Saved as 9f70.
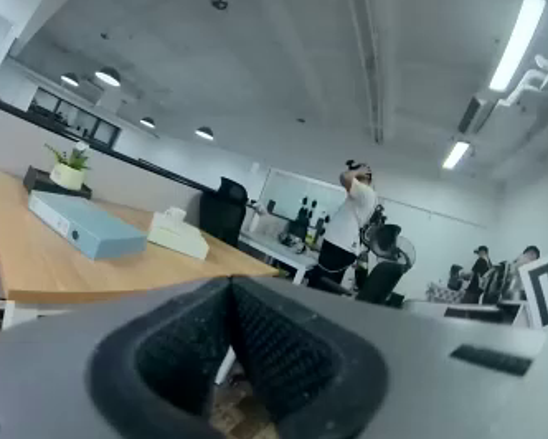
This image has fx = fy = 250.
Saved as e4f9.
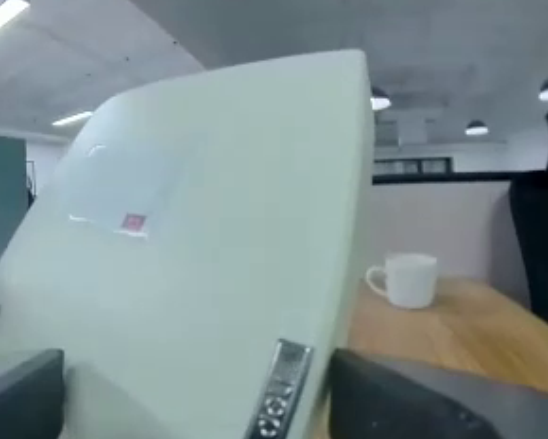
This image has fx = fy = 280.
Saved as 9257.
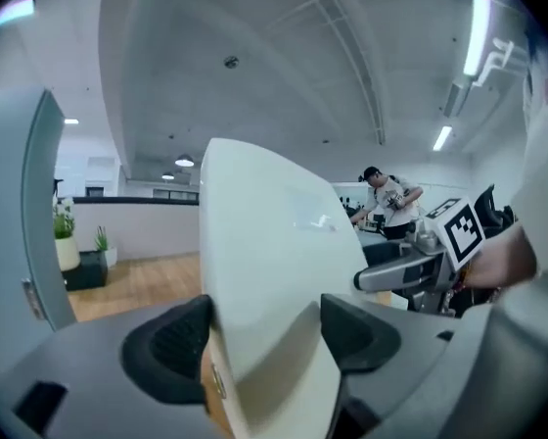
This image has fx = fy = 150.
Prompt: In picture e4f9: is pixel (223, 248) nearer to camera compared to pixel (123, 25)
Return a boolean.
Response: True

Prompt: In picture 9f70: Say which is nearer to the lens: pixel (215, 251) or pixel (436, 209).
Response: Pixel (215, 251).

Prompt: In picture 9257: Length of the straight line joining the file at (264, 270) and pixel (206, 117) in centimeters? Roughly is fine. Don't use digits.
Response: Four hundred thirty-five centimetres.

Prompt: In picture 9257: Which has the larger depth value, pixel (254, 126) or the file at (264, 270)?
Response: Pixel (254, 126).

